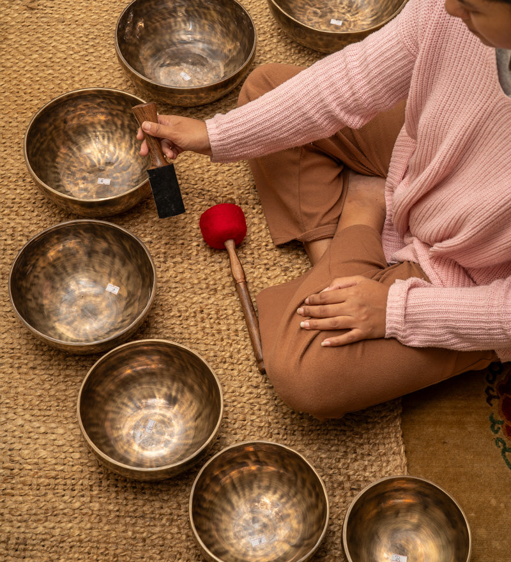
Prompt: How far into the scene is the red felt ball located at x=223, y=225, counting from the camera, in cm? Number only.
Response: 193.6

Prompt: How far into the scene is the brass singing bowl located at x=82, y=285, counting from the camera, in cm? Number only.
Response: 193.7

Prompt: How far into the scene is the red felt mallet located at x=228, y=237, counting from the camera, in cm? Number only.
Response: 196.0

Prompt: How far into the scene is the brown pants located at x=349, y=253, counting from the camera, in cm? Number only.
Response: 180.6

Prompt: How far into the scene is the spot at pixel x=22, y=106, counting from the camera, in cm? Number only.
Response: 214.4

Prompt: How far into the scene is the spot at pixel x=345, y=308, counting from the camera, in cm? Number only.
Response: 170.4

